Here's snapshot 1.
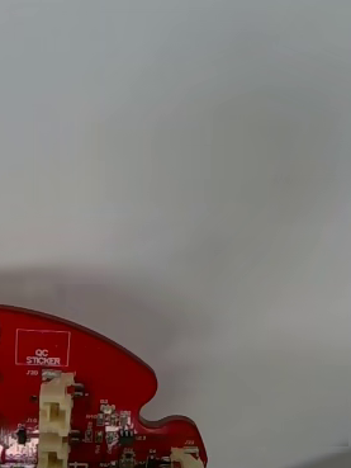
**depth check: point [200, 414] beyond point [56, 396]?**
yes

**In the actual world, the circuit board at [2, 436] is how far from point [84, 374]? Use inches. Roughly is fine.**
Around 1 inch.

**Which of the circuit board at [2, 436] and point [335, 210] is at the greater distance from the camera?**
Point [335, 210].

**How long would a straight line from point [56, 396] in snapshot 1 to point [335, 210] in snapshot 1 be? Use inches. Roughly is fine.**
Around 3 inches, point to point.

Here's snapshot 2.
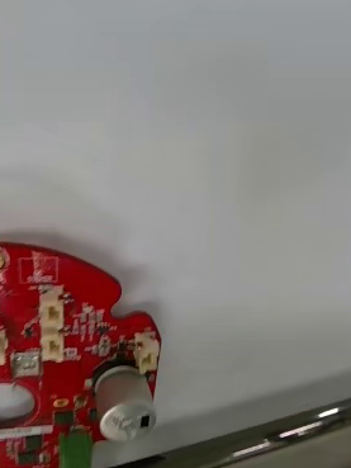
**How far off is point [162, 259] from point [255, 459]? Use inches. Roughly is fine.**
Estimated: 3 inches.

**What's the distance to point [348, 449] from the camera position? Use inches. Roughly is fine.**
Approximately 7 inches.

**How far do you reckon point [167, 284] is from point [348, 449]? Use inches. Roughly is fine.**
approx 3 inches

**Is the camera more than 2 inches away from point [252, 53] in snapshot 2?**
yes

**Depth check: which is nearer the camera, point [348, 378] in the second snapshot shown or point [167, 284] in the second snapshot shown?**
Point [167, 284] in the second snapshot shown is in front.

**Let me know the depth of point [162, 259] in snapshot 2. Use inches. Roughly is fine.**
Looks like 6 inches.

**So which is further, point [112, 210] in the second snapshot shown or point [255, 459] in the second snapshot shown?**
Farther: point [255, 459] in the second snapshot shown

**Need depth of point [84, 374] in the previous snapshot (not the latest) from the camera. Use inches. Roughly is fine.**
I'd estimate 4 inches.

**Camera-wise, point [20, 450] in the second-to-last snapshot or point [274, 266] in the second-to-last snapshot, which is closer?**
Point [20, 450] in the second-to-last snapshot is closer to the camera.

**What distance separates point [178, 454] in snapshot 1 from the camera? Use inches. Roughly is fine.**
The camera is 4 inches from point [178, 454] in snapshot 1.

